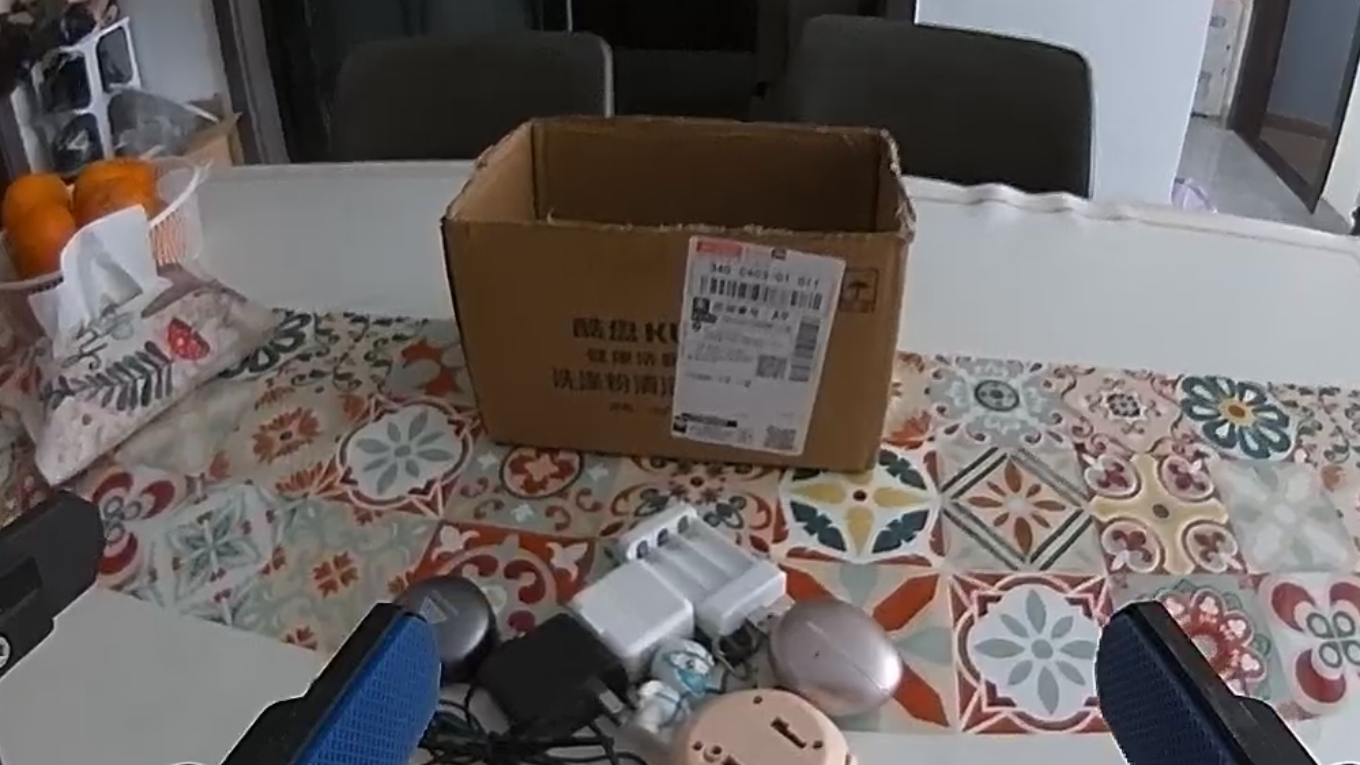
Prompt: what's the camera-frame offset from the white battery charger at pixel column 708, row 556 to the grey oval case at pixel column 837, row 651 (left/right, up/down, forward/back)?
Response: Right 0.060m / down 0.028m / back 0.069m

Prompt: Tell me the move, in the camera's own directions (left/right, up/down, forward/back), that brings the grey oval case at pixel column 837, row 651 to where the open cardboard box at pixel column 681, row 290 is.
Response: Left 0.072m / up 0.161m / forward 0.055m

Prompt: If the gripper fingers can only open to 0.17m, is the open cardboard box at pixel column 681, row 290 too wide to fit between them?
Response: Yes

Prompt: In this photo, would you say the open cardboard box at pixel column 681, row 290 is down or up from the white plug?
Response: Up

